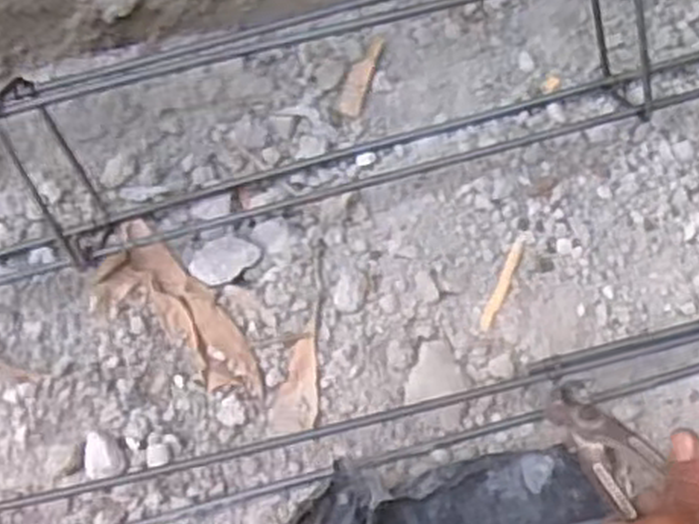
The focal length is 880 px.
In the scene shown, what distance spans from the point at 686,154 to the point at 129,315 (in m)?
0.392

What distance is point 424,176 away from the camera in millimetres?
599

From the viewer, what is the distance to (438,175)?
1.960ft

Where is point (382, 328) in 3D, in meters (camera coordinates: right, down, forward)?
(0.022, 0.043, 0.573)

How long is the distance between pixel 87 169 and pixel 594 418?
38.3cm

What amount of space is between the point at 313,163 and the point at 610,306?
0.226 metres

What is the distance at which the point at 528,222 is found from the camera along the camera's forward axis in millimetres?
583

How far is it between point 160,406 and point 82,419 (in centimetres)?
5.1

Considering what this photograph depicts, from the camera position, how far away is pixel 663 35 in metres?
0.608

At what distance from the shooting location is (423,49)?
617 mm

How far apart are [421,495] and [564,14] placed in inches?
13.86

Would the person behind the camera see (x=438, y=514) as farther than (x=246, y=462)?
No

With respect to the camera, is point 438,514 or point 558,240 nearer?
point 438,514

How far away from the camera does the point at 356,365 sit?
0.568m

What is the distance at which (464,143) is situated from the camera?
0.599 meters

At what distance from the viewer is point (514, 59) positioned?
2.008ft

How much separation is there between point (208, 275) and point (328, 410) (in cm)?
12.5

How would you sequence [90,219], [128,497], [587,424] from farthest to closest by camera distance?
[90,219]
[128,497]
[587,424]

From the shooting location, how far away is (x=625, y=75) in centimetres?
60.3

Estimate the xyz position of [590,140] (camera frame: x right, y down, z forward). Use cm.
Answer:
(16.7, -8.4, 59.8)

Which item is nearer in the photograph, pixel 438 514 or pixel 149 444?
pixel 438 514

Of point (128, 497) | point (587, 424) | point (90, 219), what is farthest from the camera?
point (90, 219)

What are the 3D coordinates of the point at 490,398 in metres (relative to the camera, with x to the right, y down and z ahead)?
(0.089, 0.086, 0.551)
